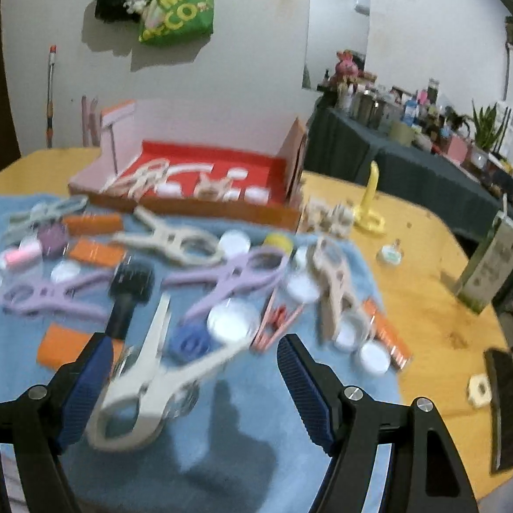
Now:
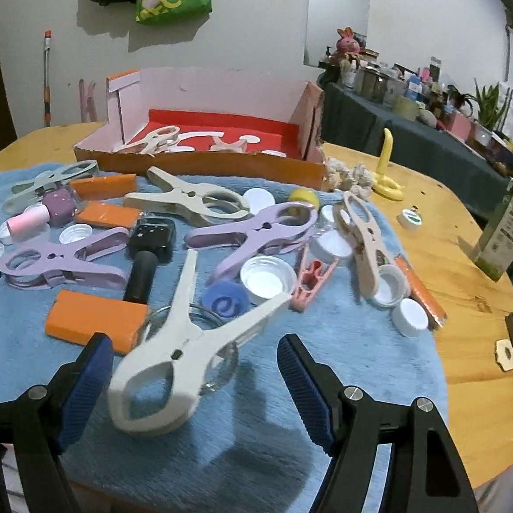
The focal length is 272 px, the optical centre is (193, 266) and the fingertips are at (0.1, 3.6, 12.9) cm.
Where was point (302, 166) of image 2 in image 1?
[278, 211]
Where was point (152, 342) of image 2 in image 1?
[125, 375]
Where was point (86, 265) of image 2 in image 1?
[73, 304]
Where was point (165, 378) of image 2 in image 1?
[134, 408]
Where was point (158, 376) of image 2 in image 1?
[128, 406]
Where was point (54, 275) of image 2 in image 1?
[45, 312]
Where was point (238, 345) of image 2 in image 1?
[200, 382]
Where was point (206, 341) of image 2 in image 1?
[171, 378]
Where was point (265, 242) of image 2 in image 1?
[234, 288]
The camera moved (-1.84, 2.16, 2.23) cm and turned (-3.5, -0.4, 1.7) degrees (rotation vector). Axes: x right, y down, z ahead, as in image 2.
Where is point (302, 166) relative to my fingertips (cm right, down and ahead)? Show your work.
Match in image 1: (278, 211)
Lens distortion: too large to triangulate
Estimated depth: about 23.1 cm
Right of the camera: about 10.3 cm
Down from the camera: about -9.5 cm
From the fingertips = (right, down, depth) - fingertips = (10.3, -9.5, 23.1) - (0.1, 3.6, 12.9) = (10.2, -13.1, 10.2) cm
If I closed now, would that point be between the fingertips? no
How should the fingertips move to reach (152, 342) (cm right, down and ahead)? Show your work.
Match in image 1: (125, 375)
Lens distortion: too large to triangulate
Estimated depth: about 13.9 cm
Right of the camera: about -2.2 cm
Down from the camera: about 4.0 cm
From the fingertips = (right, down, depth) - fingertips = (-2.2, 4.0, 13.9) - (0.1, 3.6, 12.9) = (-2.3, 0.4, 1.0) cm
If I closed now, would that point be between the fingertips? maybe
